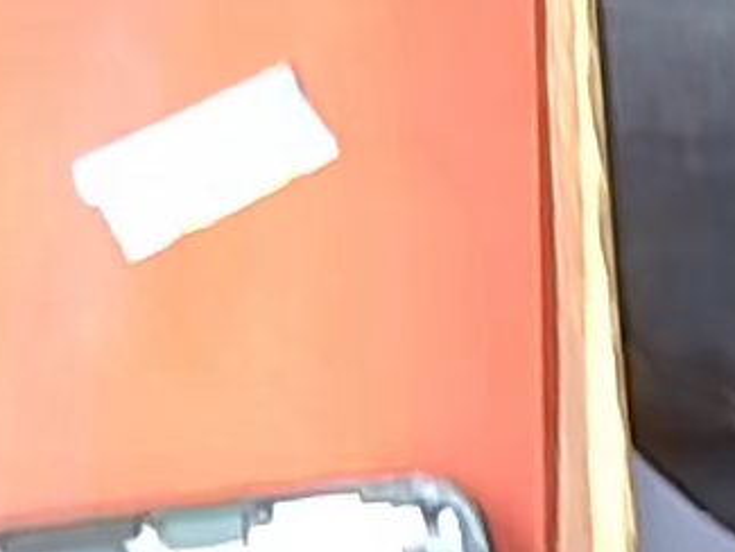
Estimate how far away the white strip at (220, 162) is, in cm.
23.9
